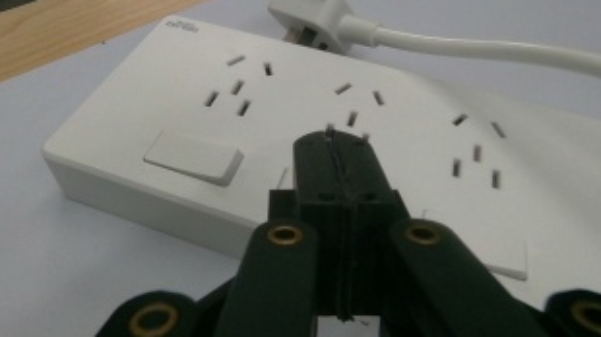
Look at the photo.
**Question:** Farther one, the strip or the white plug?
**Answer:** the white plug

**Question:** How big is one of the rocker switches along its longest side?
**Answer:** 0.029 meters

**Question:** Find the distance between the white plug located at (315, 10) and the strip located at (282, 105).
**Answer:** 0.052 meters

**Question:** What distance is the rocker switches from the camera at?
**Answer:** 0.133 meters

